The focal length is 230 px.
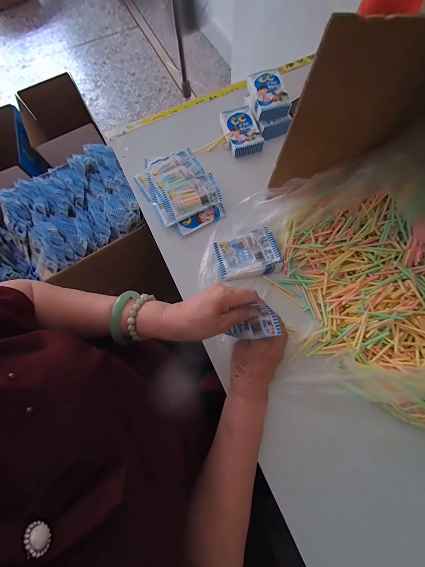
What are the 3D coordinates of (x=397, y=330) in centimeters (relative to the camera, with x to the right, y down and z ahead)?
(27.8, 7.1, 34.9)

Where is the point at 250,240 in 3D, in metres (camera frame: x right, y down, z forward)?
(0.070, -0.079, 0.428)

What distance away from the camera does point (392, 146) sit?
34.8 cm

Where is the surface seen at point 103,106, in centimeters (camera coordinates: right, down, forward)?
(-71.8, -116.7, 153.1)

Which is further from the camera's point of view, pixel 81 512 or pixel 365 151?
pixel 365 151

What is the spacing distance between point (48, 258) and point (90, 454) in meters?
0.49

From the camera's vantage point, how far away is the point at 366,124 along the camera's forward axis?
31.9cm

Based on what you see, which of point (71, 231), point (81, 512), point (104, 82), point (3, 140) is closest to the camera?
point (81, 512)

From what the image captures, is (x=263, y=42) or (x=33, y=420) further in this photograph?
(x=263, y=42)

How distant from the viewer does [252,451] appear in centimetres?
31.7

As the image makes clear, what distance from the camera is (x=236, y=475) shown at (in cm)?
30.3

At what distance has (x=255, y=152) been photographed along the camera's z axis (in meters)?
0.51

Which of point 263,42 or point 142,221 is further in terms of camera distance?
point 263,42

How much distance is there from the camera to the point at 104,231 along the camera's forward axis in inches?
22.34

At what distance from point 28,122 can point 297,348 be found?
4.466 feet

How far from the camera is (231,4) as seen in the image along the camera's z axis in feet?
2.96

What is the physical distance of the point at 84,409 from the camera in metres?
0.21

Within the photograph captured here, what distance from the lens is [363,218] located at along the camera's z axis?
39.0 cm

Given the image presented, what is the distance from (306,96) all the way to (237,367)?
0.35m

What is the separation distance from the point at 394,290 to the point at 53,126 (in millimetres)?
1391

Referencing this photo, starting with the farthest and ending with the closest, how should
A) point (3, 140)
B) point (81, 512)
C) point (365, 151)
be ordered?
point (3, 140), point (365, 151), point (81, 512)

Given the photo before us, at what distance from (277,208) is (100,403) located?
382mm

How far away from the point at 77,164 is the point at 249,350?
0.66m
